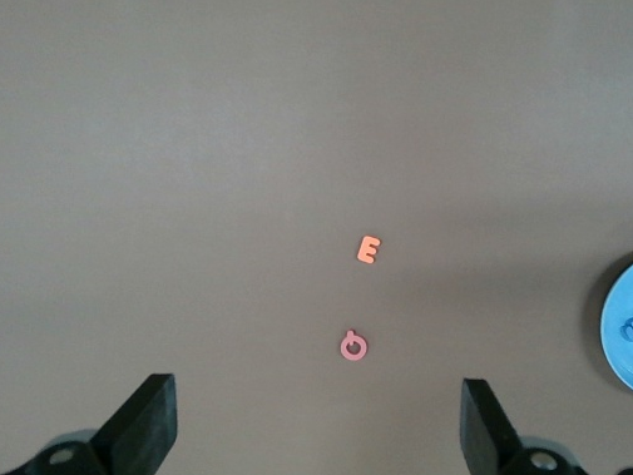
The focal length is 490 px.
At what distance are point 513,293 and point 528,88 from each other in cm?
25.5

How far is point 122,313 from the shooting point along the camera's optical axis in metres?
0.644

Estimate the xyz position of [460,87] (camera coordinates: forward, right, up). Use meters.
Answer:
(0.573, 0.175, 0.183)

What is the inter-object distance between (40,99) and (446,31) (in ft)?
1.659

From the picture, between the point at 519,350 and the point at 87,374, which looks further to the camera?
the point at 87,374

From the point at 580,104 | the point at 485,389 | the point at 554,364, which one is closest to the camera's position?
the point at 485,389

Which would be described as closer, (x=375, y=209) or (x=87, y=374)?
(x=375, y=209)

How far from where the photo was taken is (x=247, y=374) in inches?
25.30

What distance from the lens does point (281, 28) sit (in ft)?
1.904

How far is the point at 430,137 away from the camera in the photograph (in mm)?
584

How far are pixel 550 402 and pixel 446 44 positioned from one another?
1.557ft

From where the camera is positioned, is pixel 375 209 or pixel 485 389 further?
pixel 375 209

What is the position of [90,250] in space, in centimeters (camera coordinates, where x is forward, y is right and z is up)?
(63.6, -28.5, -1.5)

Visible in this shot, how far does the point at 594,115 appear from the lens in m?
0.564

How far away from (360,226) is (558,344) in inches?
11.65

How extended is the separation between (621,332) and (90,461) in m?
0.653

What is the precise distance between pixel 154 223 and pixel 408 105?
0.348m

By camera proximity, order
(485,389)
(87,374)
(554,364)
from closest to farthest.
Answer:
(485,389), (554,364), (87,374)

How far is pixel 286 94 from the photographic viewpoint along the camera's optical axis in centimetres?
59.1

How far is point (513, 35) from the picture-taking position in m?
0.559

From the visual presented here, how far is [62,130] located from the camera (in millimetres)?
618

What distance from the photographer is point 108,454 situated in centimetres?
11.9

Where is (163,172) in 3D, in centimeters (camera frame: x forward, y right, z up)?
(61.5, -18.9, 8.2)
